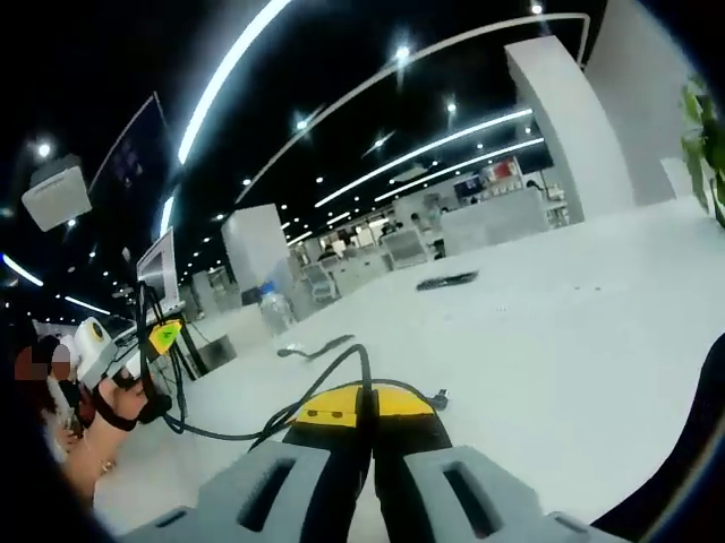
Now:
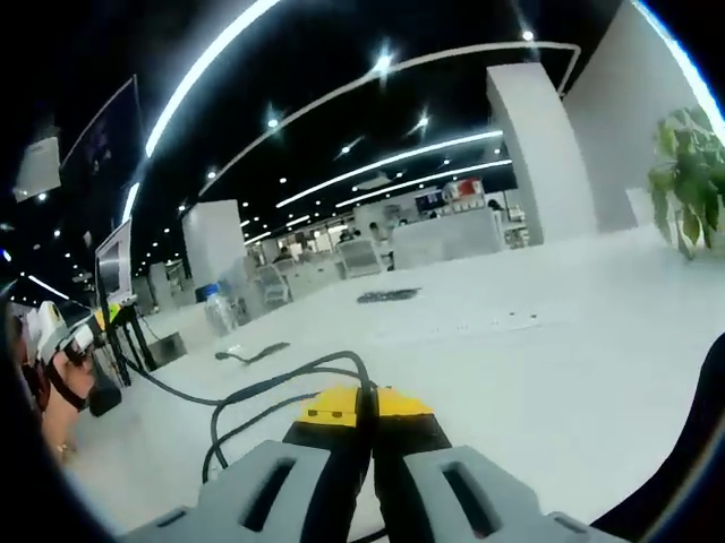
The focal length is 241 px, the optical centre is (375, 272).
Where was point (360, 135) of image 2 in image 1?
[391, 128]
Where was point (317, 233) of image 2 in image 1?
[359, 229]
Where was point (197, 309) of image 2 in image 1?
[245, 311]
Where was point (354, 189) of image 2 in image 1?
[391, 182]
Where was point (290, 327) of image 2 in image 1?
[346, 321]
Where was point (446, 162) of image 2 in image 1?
[480, 146]
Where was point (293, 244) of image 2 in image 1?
[336, 242]
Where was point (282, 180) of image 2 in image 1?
[319, 180]
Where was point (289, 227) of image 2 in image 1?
[330, 225]
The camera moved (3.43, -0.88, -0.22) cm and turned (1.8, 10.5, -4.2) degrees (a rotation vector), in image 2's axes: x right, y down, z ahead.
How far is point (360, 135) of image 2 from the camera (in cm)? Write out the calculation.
In image 1: (391, 128)
Lens distortion: too large to triangulate
Depth ≈ 376.0 cm
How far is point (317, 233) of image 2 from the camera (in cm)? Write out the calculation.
In image 1: (359, 229)
Lens distortion: small
Without the rotation = (359, 229) rotated by (-1.8, -10.5, 4.2) degrees = (317, 233)
Shift in x = 317 - 317 = 0 px, too small to triangulate
Depth ≈ 467.8 cm
